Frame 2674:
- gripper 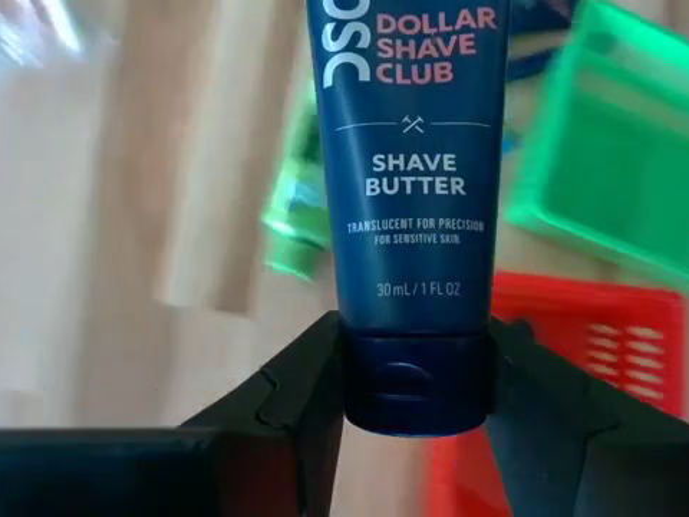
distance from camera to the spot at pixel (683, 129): 10 inches
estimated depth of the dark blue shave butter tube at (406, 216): 3 inches
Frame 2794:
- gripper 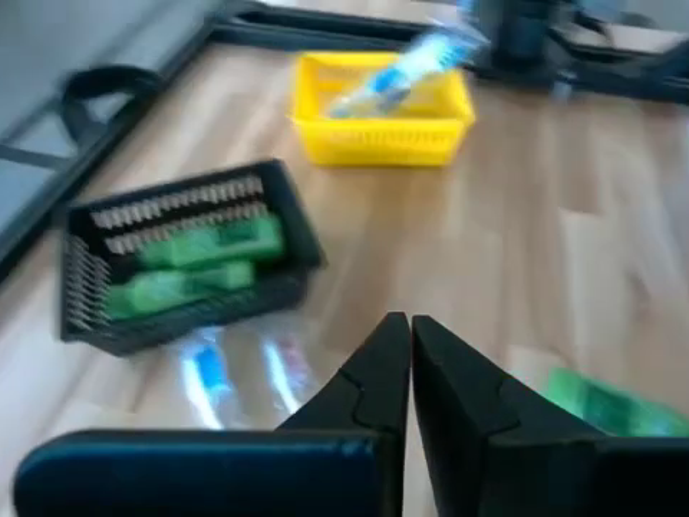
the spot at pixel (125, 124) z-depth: 18 inches
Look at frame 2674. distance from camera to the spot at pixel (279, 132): 10 inches
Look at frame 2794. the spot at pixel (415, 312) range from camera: 13 inches
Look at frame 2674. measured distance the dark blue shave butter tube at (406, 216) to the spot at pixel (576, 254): 8 inches
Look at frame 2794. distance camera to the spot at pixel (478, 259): 14 inches
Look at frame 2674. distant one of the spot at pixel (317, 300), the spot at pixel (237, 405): the spot at pixel (317, 300)
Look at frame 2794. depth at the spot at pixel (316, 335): 13 inches
